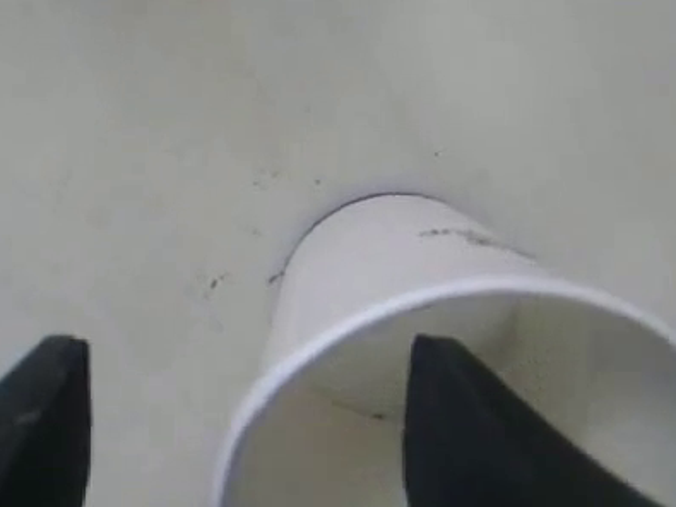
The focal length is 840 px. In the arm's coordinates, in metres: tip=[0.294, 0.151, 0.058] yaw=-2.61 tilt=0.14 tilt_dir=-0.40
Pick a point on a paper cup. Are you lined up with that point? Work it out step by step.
Paper cup: pixel (361, 268)
Going straight down, the gripper lands at: (252, 395)
Error right in the picture: about 0.016 m
Error up in the picture: about 0.015 m
Picture right, in the arm's axes = (cos(yaw), sin(yaw)) = (cos(-2.61), sin(-2.61)) = (-0.862, -0.507)
Picture up, in the arm's axes = (-sin(yaw), cos(yaw)) = (0.507, -0.862)
Move = error right * picture right + error up * picture up = 0.016 * (-0.862, -0.507) + 0.015 * (0.507, -0.862) = (-0.006, -0.021) m
Goal = tip + move = (0.294, 0.151) + (-0.006, -0.021) = (0.288, 0.130) m
Distance to move = sqrt((-0.006)^2 + (-0.021)^2) = 0.022 m
Lined up (within 0.02 m)? 0.022 >= 0.02, so no
